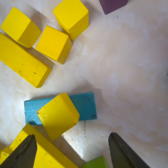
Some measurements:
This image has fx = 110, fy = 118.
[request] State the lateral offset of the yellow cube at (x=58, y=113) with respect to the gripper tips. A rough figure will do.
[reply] The arm's lateral step to align the jaws with the yellow cube at (x=58, y=113) is 14 millimeters to the left.
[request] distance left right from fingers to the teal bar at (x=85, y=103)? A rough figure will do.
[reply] The horizontal offset in the image from the tool tip to the teal bar at (x=85, y=103) is 15 millimeters to the right.
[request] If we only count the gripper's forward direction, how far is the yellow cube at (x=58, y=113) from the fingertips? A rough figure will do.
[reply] In the pointing direction, the distance still to close between the jaws and the yellow cube at (x=58, y=113) is 15 millimeters.
